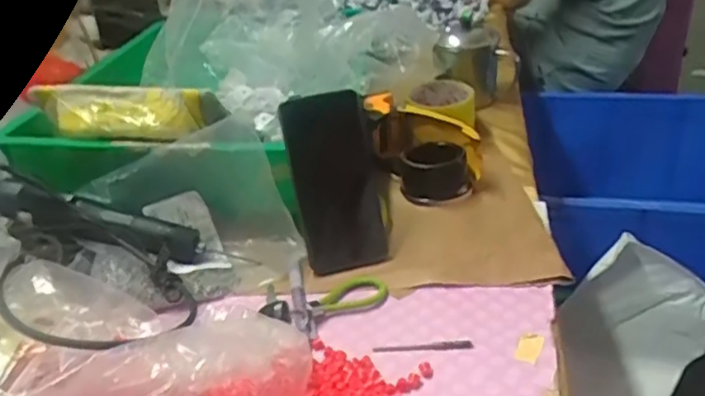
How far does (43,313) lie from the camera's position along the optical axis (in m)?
0.492

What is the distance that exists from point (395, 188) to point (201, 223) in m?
0.237

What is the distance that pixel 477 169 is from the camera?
2.610 ft

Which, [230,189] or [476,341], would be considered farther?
[230,189]

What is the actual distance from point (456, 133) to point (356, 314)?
1.024 feet

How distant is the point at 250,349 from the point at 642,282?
66.9 cm

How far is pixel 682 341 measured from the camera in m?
0.927

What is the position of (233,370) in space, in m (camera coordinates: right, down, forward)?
(-0.082, 0.118, 0.447)

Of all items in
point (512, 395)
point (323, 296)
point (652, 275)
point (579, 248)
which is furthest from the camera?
point (579, 248)

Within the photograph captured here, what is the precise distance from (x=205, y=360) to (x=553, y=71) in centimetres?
215.7

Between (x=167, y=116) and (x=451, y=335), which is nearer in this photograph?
(x=451, y=335)

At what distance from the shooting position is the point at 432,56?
3.646 feet

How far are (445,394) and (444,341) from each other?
51 millimetres

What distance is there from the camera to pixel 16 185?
67.9cm

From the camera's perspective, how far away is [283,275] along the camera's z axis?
644 mm

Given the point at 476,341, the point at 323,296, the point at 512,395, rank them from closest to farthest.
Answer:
1. the point at 512,395
2. the point at 476,341
3. the point at 323,296

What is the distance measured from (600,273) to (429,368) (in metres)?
0.491

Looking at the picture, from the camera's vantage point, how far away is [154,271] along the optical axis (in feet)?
1.993

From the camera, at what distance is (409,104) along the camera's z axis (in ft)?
2.986

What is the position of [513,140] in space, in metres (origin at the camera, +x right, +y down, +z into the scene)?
(0.223, -0.080, 0.910)

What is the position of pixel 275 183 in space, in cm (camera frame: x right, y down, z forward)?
(-7.8, -1.5, 66.1)

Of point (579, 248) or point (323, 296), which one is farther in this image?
point (579, 248)

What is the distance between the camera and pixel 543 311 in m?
0.563
